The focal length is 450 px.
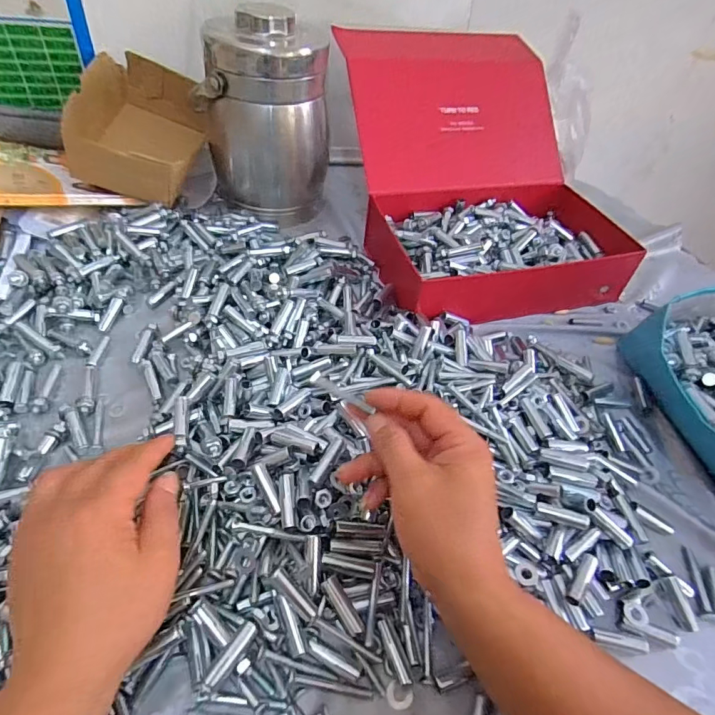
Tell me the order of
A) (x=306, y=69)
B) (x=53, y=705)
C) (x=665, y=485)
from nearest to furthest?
(x=53, y=705) < (x=665, y=485) < (x=306, y=69)

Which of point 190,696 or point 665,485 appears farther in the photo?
point 665,485

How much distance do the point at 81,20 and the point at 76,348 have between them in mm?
472

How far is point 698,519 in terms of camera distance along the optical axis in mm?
388

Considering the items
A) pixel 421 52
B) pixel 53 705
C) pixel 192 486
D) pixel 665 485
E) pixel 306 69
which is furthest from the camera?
pixel 421 52

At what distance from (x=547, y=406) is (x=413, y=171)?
14.03 inches

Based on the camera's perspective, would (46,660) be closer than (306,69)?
Yes

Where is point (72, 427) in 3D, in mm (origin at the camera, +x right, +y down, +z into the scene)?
(-244, 60, 390)

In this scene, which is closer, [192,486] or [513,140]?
[192,486]

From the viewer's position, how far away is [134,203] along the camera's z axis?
602 mm

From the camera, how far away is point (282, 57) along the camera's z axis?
1.712ft

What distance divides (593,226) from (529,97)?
0.21 meters

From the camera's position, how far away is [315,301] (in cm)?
51.2

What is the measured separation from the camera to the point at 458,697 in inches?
11.63

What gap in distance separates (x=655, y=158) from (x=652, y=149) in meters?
0.02

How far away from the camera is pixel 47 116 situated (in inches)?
24.14

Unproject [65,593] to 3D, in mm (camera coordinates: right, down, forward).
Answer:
(-149, 121, 232)

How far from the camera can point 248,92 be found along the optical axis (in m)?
0.54

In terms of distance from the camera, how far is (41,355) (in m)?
0.44

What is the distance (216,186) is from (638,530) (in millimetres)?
640

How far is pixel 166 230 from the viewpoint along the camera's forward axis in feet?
1.94

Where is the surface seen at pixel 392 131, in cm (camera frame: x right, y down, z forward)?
(4.6, -29.7, 59.5)

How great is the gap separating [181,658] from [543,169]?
68.5 cm
